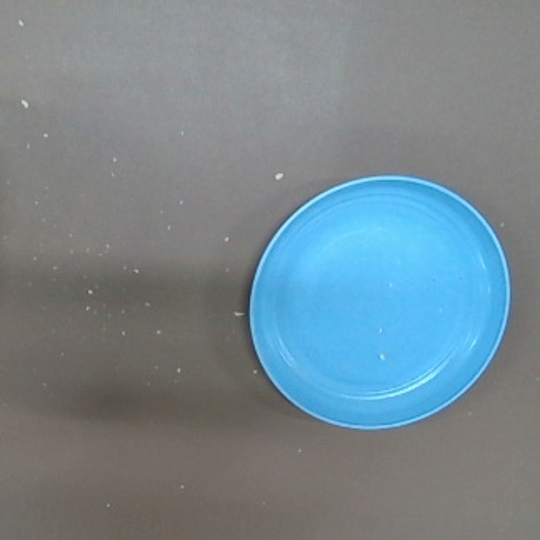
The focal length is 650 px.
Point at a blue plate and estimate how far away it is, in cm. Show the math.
Position in the image: (380, 297)
Endpoints: (250, 302), (509, 302)
Size in pixels = 509 - 250 = 259 px
Actual size: about 19.9 cm
Distance from the camera = focal length * actual size / size in pixels = 650 * 19.9 / 259 = 49.9 cm
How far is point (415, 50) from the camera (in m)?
0.46
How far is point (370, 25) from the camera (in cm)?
45.9
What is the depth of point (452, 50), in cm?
46.3
